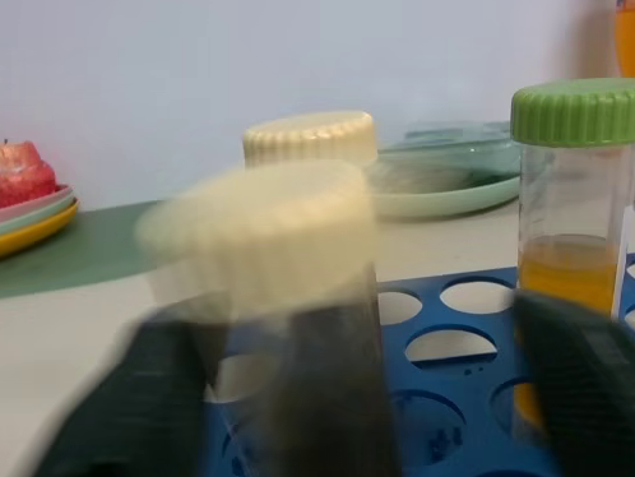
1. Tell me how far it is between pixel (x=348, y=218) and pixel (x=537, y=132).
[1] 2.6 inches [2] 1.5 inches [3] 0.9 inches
[1] 2.6 inches
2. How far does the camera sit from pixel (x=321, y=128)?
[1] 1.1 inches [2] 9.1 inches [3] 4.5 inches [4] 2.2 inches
[3] 4.5 inches
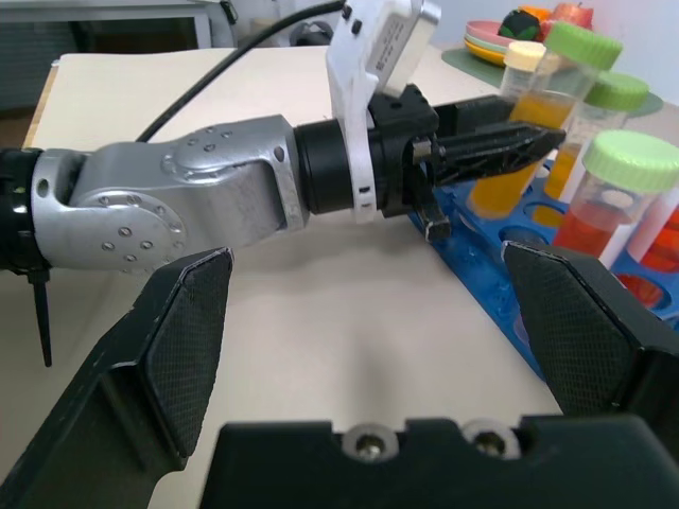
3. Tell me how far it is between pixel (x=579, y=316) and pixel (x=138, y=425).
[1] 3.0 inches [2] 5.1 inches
[1] 3.0 inches
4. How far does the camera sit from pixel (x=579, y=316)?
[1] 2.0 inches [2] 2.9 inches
[2] 2.9 inches
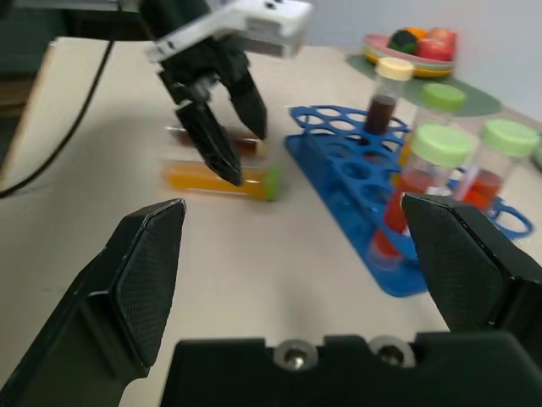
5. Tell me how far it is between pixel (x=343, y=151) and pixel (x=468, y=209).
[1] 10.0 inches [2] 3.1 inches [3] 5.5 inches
[1] 10.0 inches
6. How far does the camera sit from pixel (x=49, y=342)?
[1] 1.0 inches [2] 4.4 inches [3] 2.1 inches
[3] 2.1 inches
